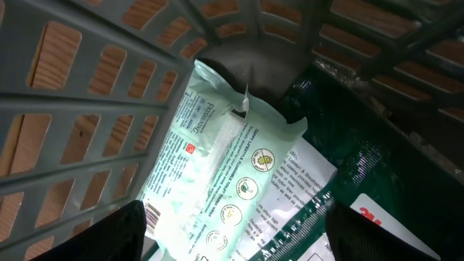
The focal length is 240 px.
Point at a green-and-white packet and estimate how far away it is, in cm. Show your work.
Location: (201, 242)
Edges: (162, 147), (259, 200)
Span in pixels = sqrt((259 - 162)^2 + (200 - 147)^2) = 111 px
Real span ≈ 7.0 cm
Distance = focal length * real span / span in pixels = 240 * 7.0 / 111 = 15.1 cm
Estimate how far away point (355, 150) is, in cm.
14.2
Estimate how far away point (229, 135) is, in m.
0.139
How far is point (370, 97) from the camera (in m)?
0.136
